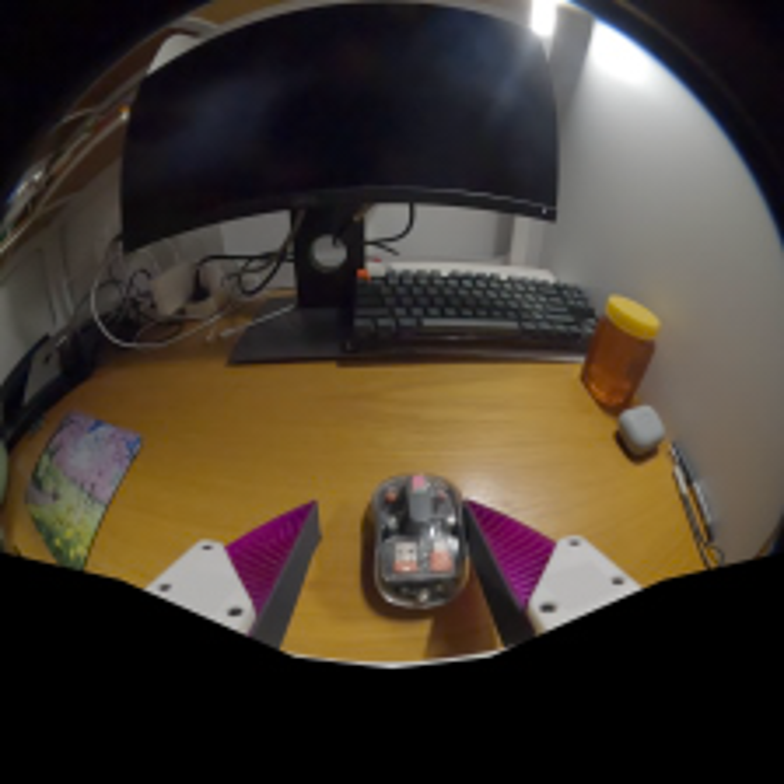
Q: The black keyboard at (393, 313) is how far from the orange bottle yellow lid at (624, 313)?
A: about 0.262 metres
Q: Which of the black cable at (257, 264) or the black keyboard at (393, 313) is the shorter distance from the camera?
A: the black keyboard
